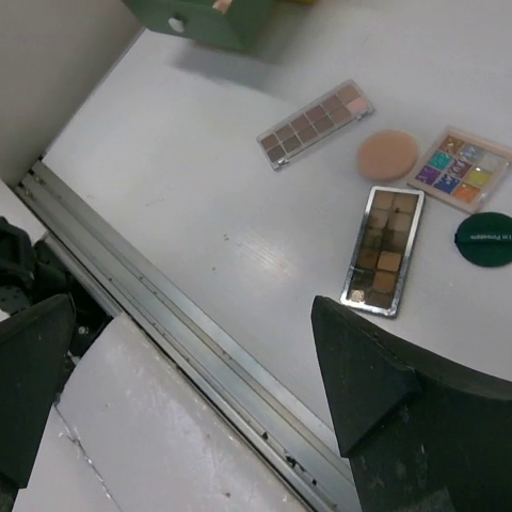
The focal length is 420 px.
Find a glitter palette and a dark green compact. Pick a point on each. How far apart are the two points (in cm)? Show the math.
Glitter palette: pixel (464, 165), depth ≈ 40.1 cm
Dark green compact: pixel (490, 239), depth ≈ 36.6 cm
Gap in the image plane ≈ 7.2 cm
Depth gap = 40.1 - 36.6 = 3.5 cm
Straight-line distance = sqrt(gap in the image plane^2 + depth gap^2) = sqrt(7.2^2 + 3.5^2) = 8.0 cm
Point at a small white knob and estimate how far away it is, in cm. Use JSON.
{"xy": [177, 24], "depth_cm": 51.9}
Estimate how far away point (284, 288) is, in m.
0.445
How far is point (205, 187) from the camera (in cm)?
53.7
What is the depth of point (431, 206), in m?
0.406
